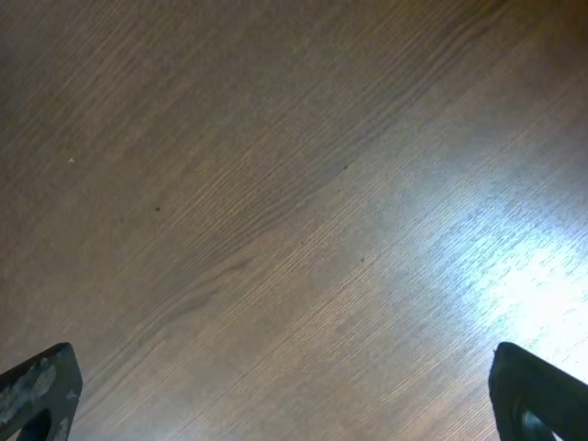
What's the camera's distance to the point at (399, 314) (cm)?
35.5 cm
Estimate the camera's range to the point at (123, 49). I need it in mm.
301 mm
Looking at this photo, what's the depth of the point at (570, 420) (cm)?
7.0 cm
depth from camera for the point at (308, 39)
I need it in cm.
30.7 cm
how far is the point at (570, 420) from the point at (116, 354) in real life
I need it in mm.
355 mm
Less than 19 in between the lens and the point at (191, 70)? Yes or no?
yes
